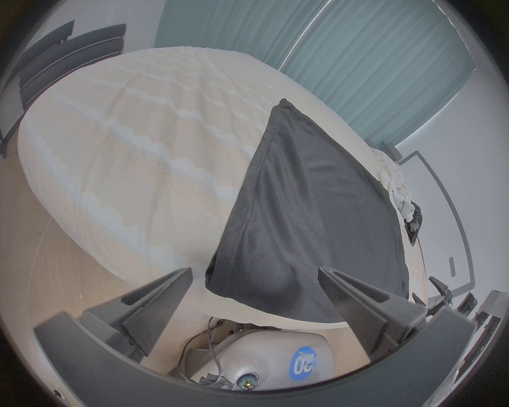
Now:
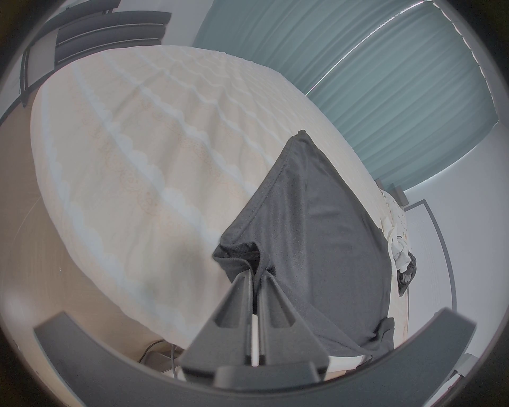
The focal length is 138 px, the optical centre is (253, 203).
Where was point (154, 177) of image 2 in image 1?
[161, 153]
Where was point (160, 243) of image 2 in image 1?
[180, 204]
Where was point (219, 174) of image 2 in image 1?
[218, 142]
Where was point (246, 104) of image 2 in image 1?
[225, 85]
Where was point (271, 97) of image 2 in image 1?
[246, 76]
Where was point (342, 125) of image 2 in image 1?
[321, 93]
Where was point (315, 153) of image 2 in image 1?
[300, 117]
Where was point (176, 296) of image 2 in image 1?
[205, 252]
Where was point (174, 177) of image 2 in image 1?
[179, 150]
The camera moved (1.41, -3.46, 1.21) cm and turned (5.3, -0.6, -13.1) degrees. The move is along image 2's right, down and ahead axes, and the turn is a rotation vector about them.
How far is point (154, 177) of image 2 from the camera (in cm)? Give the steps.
Same point in image 1: (161, 153)
Lens distortion: too large to triangulate
Depth by eye: about 11.0 cm
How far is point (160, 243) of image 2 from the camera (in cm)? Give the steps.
Same point in image 1: (180, 204)
Lens distortion: too large to triangulate
Depth by eye: about 9.5 cm
